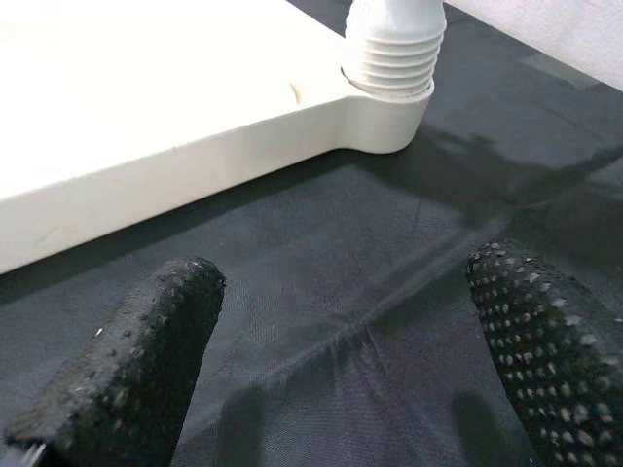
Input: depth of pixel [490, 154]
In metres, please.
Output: 0.252 metres
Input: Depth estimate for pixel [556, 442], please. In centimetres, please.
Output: 6.4 centimetres
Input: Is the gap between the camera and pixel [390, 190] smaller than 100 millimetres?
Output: no
